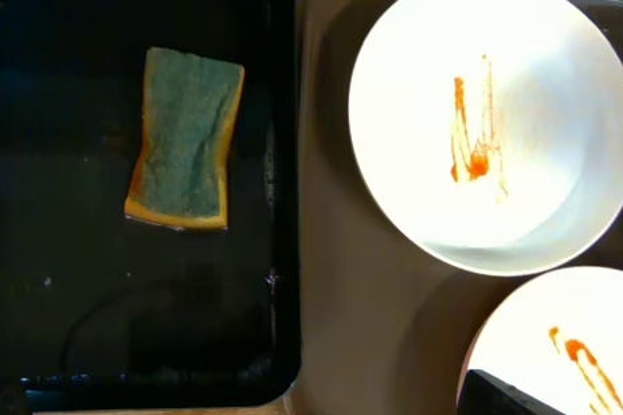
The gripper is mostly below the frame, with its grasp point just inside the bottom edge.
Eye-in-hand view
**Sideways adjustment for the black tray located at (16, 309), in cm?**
12.8 left

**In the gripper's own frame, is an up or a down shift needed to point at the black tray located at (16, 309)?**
down

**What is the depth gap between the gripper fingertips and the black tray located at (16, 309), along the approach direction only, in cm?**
13.0

